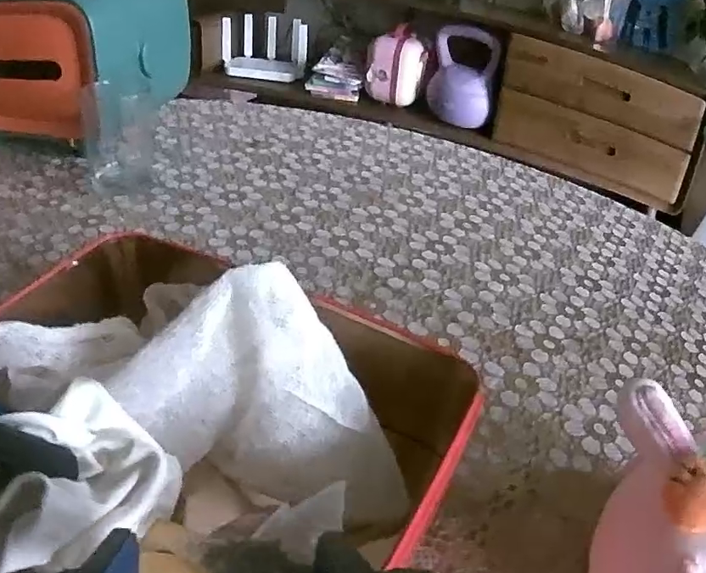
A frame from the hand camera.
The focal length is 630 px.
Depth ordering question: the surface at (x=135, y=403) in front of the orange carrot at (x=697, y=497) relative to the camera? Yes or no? no
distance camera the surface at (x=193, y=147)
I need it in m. 0.536 meters
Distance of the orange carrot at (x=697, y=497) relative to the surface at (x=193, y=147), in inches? 18.8 inches
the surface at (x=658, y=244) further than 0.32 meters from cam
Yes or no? yes
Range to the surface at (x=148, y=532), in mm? 178 millimeters
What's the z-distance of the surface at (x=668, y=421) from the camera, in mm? 192 millimeters
